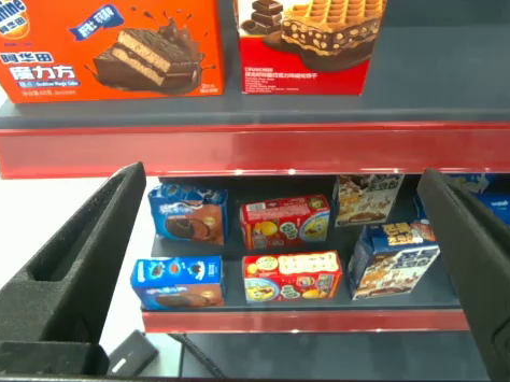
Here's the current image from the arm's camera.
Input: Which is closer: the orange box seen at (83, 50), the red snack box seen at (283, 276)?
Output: Looks like the orange box.
